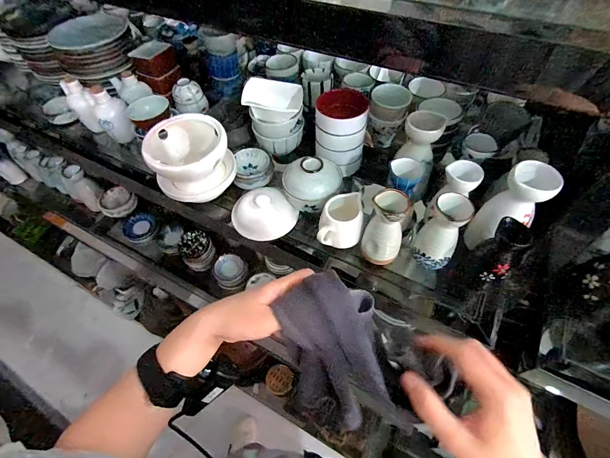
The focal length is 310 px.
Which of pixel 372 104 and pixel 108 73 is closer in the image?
pixel 372 104

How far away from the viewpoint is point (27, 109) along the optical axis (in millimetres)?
1209

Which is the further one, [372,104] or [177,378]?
[372,104]

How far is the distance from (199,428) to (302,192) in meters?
1.11

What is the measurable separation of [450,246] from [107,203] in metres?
1.04

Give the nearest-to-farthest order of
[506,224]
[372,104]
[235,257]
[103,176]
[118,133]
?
[506,224] → [372,104] → [118,133] → [235,257] → [103,176]

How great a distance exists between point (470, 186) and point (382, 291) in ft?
0.88

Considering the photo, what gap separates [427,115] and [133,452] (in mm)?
587

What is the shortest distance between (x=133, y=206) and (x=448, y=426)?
1.05 metres

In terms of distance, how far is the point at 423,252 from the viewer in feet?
1.61

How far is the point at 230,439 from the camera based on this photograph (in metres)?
1.21

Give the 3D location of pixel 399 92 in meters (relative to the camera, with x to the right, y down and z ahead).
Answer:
(0.186, -0.269, 0.616)

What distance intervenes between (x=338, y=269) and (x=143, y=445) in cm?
41.4

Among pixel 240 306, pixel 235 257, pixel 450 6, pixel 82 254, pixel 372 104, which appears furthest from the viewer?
pixel 82 254

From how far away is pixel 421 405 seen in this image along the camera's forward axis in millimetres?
248

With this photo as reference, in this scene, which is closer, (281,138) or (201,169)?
(201,169)

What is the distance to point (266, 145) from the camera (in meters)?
0.65

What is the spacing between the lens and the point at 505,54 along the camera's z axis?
0.54m

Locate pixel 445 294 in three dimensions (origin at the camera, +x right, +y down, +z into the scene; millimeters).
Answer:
(269, 126, 600)

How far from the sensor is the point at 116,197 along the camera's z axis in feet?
3.38

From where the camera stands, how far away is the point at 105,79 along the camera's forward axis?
71.8 centimetres

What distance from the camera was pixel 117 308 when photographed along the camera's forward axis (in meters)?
1.35

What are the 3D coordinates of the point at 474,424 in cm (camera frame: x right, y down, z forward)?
(12.7, 14.7, 23.6)
